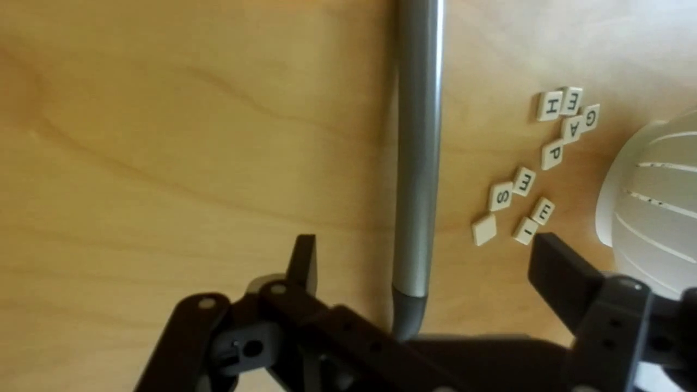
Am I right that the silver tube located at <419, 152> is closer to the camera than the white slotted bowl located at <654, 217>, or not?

Yes.

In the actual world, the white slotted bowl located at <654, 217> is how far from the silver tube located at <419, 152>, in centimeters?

Roughly 20.3 cm.

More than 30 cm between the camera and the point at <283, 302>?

No.

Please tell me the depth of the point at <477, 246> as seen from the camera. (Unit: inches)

Roughly 11.3 in.

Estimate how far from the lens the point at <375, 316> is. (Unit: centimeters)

Roughly 25.8 cm.

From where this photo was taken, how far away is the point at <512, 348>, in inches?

Roughly 3.6 in.

